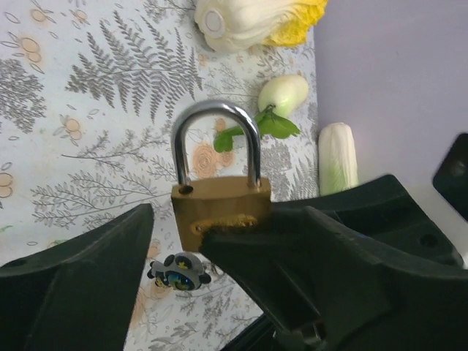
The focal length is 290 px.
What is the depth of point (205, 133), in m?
0.342
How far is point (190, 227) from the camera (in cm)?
14.1
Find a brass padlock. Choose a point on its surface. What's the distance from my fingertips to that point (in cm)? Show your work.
Where the fingertips would meet: pixel (225, 212), depth ≈ 14.9 cm
Brass padlock: pixel (231, 201), depth ≈ 13.3 cm
Ahead = object depth - fingertip depth = 13.3 - 14.9 = -1.6 cm
Right of the fingertips ≈ 0.3 cm
Down from the fingertips ≈ -0.7 cm
Straight-line distance = √(ahead² + right² + down²) = √((-1.6)² + 0.3² + (-0.7)²) = 1.8 cm
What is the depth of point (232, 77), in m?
0.385
